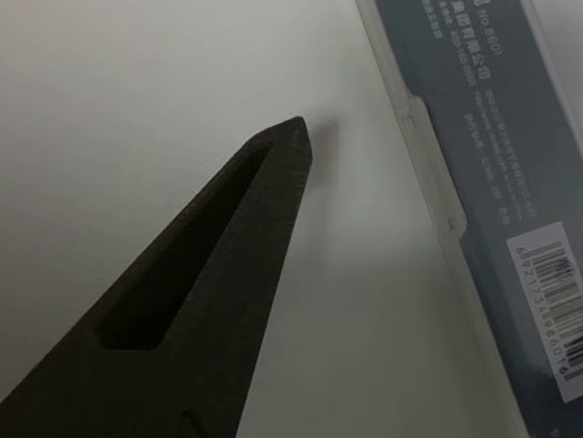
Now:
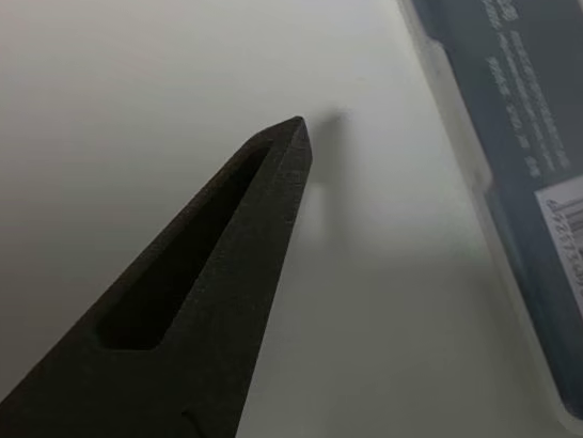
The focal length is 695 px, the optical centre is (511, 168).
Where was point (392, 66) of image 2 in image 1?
[366, 115]
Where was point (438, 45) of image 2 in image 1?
[418, 99]
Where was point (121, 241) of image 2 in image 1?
[89, 280]
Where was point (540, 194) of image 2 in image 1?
[511, 242]
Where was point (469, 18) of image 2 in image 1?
[447, 76]
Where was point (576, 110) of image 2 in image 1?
[542, 164]
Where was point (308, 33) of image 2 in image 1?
[285, 79]
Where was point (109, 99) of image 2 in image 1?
[80, 136]
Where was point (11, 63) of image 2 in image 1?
out of view
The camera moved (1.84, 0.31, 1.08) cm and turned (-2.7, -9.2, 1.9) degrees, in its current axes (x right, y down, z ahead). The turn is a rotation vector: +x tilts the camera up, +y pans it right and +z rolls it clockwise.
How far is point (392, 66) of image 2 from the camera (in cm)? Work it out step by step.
Same point in image 1: (366, 115)
Lens distortion: small
With the camera's turn undone = (366, 115) rotated by (2.7, 9.2, -1.9) degrees = (477, 86)
Shift in x = 477 - 392 = 85 px
Pixels from centre = 477 - 511 = -34 px
Depth = (focal length × move right - pixels from centre × move ahead) / shift = (695 × 1.84 - (-34) × 1.08) / 85 = (1278.8 - (-36.72)) / 85 = 1315.52 / 85 = 15.5 cm
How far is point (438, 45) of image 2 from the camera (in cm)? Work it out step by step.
Same point in image 1: (418, 99)
Lens distortion: small
With the camera's turn undone = (418, 99) rotated by (2.7, 9.2, -1.9) degrees = (527, 68)
Shift in x = 527 - 438 = 89 px
Pixels from centre = 527 - 511 = 16 px
Depth = (focal length × move right - pixels from centre × move ahead) / shift = (695 × 1.84 - 16 × 1.08) / 89 = (1278.8 - 17.28) / 89 = 1261.52 / 89 = 14.2 cm
